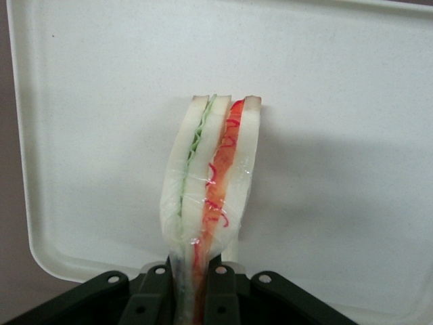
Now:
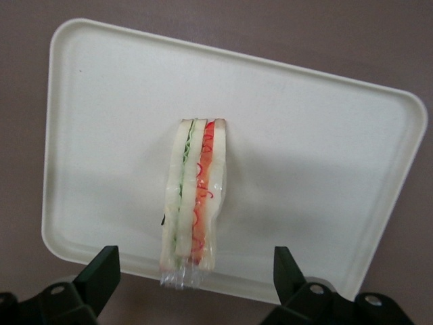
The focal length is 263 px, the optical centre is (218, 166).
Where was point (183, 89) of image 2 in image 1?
[191, 49]
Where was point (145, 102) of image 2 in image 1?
[141, 72]
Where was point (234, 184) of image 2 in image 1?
[267, 176]
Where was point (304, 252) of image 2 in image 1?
[364, 261]
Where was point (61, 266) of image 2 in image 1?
[59, 285]
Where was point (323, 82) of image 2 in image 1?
[393, 20]
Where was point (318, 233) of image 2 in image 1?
[384, 236]
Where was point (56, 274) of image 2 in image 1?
[55, 294]
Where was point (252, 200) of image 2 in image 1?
[292, 195]
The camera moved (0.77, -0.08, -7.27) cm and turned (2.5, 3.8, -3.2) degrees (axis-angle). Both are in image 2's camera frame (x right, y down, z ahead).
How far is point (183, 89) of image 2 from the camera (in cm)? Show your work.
In image 1: (191, 49)
Lens distortion: small
With the camera's turn undone = (191, 49) rotated by (-2.5, -3.8, 3.2) degrees = (180, 60)
Parallax in y = 60 - 89 = -29 px
Pixels from centre = 60 - 166 = -106 px
Depth = (focal length * move down - pixels from centre * move ahead) / parallax = (263 * (-0.08) - (-106) * (-7.27)) / (-29) = (-21.04 - 770.62) / (-29) = -791.66 / (-29) = 27.3 cm
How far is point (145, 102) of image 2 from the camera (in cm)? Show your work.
In image 1: (141, 72)
Lens distortion: small
With the camera's turn undone = (141, 72) rotated by (-2.5, -3.8, 3.2) degrees = (128, 78)
Parallax in y = 78 - 102 = -24 px
Pixels from centre = 78 - 166 = -88 px
Depth = (focal length * move down - pixels from centre * move ahead) / parallax = (263 * (-0.08) - (-88) * (-7.27)) / (-24) = (-21.04 - 639.76) / (-24) = -660.8 / (-24) = 27.5 cm
